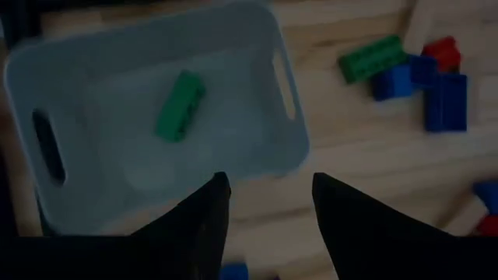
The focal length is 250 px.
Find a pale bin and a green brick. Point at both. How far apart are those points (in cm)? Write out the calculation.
Pale bin: at (292, 148), depth ≈ 22.1 cm
Green brick: at (179, 105), depth ≈ 22.7 cm
Offset across the image ≈ 10.8 cm
Depth offset = 22.7 - 22.1 = 0.6 cm
Total distance = sqrt(offset across the image^2 + depth offset^2) = sqrt(10.8^2 + 0.6^2) = 10.8 cm
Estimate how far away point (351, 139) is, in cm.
28.3
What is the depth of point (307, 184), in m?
0.277
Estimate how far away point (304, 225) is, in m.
0.277
